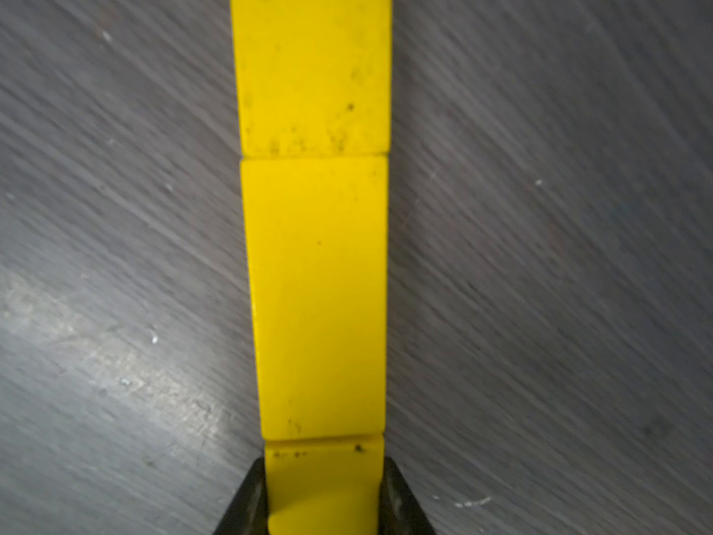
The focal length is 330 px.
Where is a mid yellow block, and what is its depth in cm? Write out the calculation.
Pixel: (311, 38)
Opposite edges: (236, 74), (390, 74)
Apparent span = 390 - 236 = 154 px
Actual span ≈ 3.0 cm
Depth = focal length * actual span / apparent span = 330 * 3.0 / 154 = 6.4 cm
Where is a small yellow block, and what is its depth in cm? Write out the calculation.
Pixel: (324, 475)
Opposite edges: (268, 499), (378, 493)
Apparent span = sqrt((378 - 268)^2 + (499 - 493)^2) = 110 px
Actual span ≈ 2.7 cm
Depth = focal length * actual span / apparent span = 330 * 2.7 / 110 = 8.1 cm
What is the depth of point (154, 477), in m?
0.095
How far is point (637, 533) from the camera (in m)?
0.108
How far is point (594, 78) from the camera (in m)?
0.079
